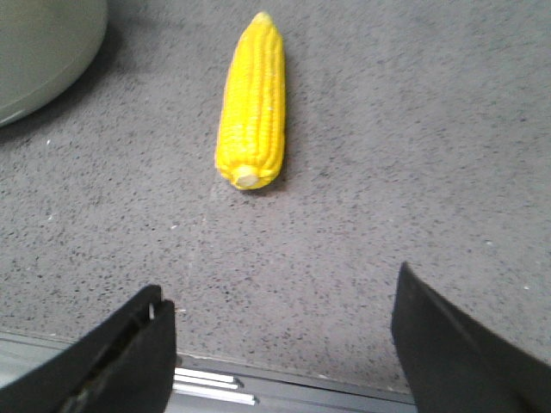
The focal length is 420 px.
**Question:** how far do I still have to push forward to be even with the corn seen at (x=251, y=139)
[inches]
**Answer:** 7.3 inches

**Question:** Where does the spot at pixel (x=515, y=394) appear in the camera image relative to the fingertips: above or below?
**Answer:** below

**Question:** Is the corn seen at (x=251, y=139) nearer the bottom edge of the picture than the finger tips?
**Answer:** no

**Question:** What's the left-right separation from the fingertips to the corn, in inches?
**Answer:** 0.7 inches left

